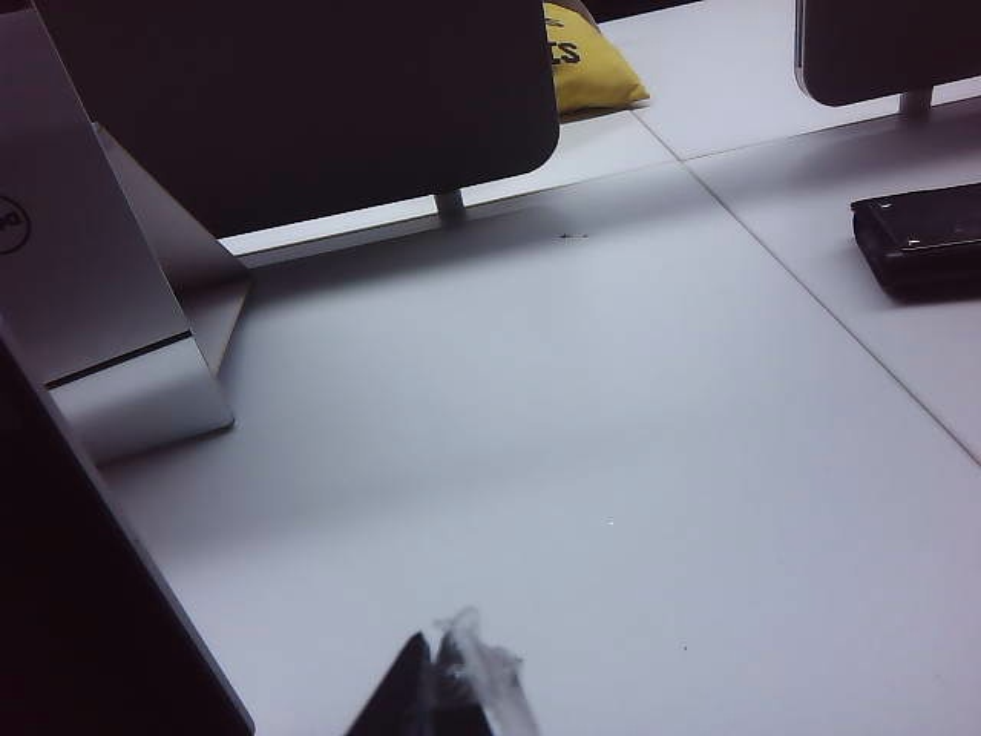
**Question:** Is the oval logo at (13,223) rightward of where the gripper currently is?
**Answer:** No

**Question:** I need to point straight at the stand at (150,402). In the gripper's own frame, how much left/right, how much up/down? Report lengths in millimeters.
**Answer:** left by 182, down by 130

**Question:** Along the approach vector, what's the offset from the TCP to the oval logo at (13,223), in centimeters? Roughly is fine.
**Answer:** 23

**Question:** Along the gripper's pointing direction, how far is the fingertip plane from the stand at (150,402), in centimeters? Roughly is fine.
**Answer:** 24

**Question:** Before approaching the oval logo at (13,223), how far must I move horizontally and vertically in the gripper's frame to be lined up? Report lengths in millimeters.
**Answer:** left by 214, down by 27

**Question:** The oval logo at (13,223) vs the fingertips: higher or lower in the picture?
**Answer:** Higher

